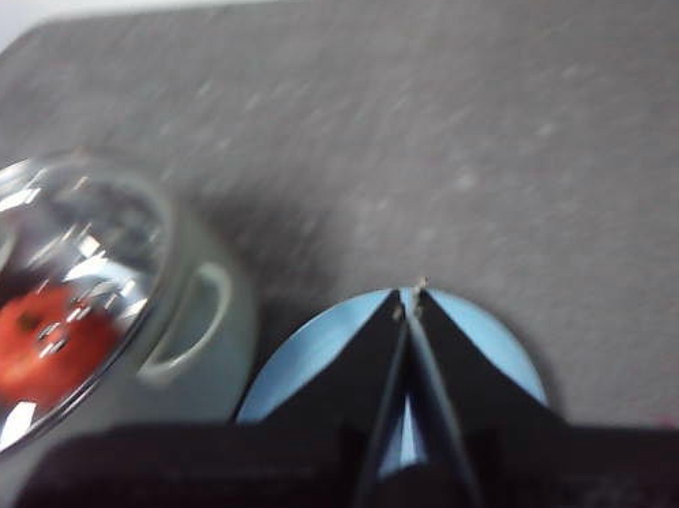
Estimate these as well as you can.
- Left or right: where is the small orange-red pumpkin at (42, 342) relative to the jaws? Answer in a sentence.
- To center on the small orange-red pumpkin at (42, 342), the arm must translate left.
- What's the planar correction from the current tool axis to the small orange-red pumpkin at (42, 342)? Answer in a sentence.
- In the gripper frame, pointing the fingers straight at the small orange-red pumpkin at (42, 342) calls for a shift of 22.5cm to the left and 15.4cm down.
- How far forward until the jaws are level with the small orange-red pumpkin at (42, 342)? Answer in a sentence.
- The gripper's remaining advance to be level with the small orange-red pumpkin at (42, 342) is 20.5cm.
